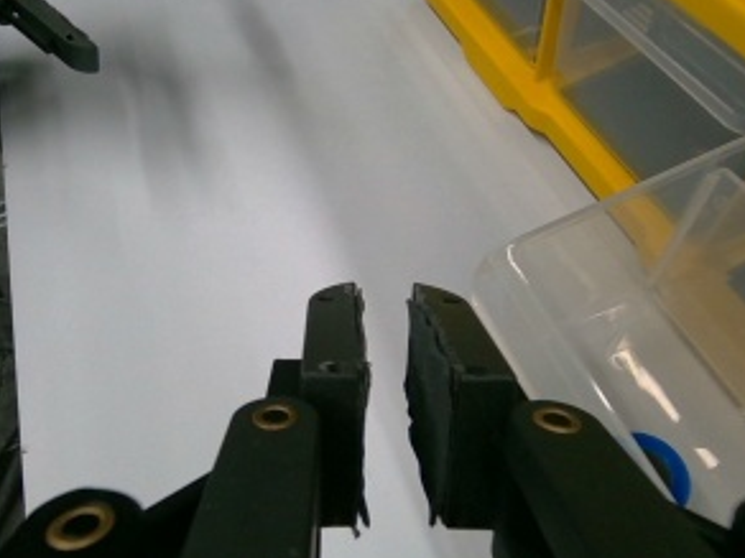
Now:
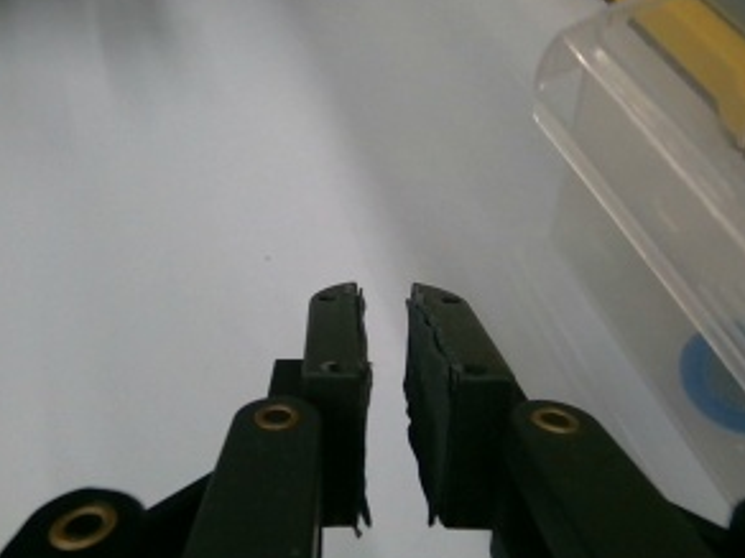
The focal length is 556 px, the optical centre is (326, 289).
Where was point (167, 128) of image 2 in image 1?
[198, 235]
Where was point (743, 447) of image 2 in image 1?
hidden
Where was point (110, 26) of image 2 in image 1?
[151, 140]
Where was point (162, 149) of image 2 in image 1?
[194, 252]
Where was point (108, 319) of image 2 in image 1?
[148, 397]
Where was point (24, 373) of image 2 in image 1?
[76, 440]
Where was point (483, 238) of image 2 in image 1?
hidden
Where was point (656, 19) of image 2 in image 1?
[589, 177]
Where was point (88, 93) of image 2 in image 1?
[131, 198]
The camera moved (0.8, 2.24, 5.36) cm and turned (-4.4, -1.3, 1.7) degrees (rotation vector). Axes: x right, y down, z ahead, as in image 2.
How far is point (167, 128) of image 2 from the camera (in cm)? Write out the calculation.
Match in image 1: (198, 235)
Lens distortion: small
Corrected for the turn = (198, 235) rotated by (4.4, 1.3, -1.7) degrees = (208, 196)
Shift in y = 196 - 128 = 68 px
Pixels from centre = 196 - 289 = -93 px
Depth = (focal length * move down - pixels from centre * move ahead) / shift = (556 * 2.24 - (-93) * 5.36) / 68 = (1245.44 - (-498.48)) / 68 = 1743.92 / 68 = 25.6 cm
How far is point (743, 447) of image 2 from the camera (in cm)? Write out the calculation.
Match in image 1: hidden, so can't triangulate
Estimated depth ≈ 15.6 cm
